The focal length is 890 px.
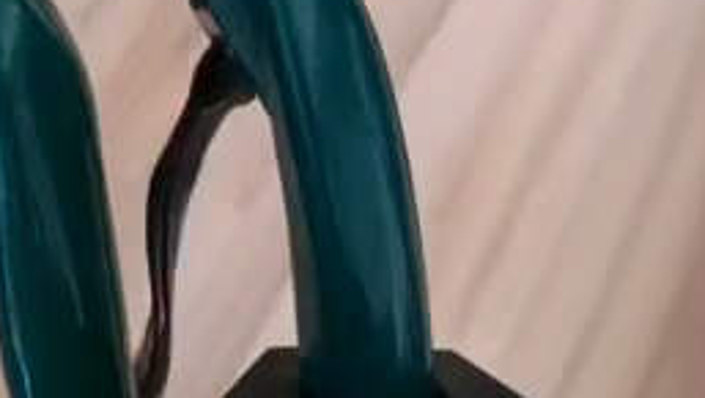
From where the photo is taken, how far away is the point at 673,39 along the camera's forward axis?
34.2 centimetres

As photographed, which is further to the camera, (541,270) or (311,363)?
(541,270)

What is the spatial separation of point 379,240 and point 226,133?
0.194m

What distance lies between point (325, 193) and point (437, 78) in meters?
0.225

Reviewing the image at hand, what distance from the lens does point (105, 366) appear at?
3.50 inches

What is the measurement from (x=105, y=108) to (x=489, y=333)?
0.136 metres

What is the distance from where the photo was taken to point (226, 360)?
25.0 cm

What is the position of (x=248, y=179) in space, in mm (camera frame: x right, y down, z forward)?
(-32, -6, 270)

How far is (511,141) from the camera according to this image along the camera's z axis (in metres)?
0.305

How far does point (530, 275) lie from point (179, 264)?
114 mm

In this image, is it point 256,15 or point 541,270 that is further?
point 541,270

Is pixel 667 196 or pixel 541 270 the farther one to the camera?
pixel 667 196

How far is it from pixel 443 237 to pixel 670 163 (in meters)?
0.095

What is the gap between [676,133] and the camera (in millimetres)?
329

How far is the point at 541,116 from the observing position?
312 millimetres

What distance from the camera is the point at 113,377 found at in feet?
0.294

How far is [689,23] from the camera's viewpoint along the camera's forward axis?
13.66 inches

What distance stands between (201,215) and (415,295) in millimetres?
182

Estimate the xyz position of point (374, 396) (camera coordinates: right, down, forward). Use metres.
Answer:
(0.002, 0.019, 0.086)

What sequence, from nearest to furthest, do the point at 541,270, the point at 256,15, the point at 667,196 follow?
1. the point at 256,15
2. the point at 541,270
3. the point at 667,196

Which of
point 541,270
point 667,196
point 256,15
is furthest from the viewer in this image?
point 667,196

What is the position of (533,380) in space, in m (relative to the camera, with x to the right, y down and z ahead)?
(0.056, 0.057, 0.280)

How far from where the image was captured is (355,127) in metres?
0.083
